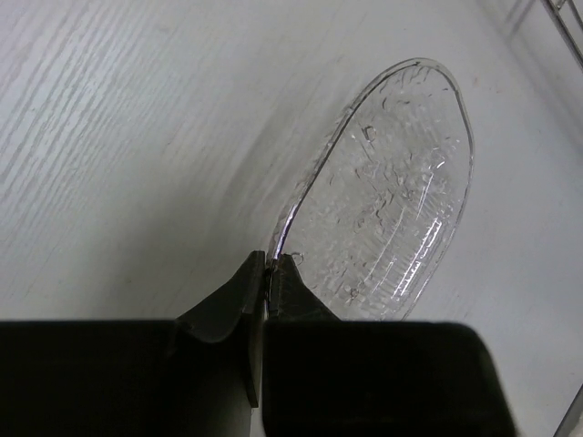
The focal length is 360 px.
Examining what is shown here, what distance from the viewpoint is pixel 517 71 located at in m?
0.229

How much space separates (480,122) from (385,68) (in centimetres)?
8.0

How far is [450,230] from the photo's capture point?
23.1 cm

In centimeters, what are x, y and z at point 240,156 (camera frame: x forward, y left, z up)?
(17.1, 2.1, 3.1)

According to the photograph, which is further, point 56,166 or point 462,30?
point 462,30

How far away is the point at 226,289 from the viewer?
0.336ft

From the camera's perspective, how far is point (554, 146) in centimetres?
25.7

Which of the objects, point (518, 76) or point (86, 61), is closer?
point (86, 61)

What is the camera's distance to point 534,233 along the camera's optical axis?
267 millimetres

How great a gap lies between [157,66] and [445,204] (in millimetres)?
181

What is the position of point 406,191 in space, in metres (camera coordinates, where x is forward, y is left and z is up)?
(0.209, -0.072, 0.018)

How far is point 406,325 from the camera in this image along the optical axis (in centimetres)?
3.4

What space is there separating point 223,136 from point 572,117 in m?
0.258

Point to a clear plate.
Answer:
(391, 199)

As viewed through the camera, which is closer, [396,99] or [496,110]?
[396,99]

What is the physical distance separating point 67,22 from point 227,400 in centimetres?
15.0

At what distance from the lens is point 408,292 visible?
0.229 m

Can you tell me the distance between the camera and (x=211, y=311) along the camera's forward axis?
0.085 meters
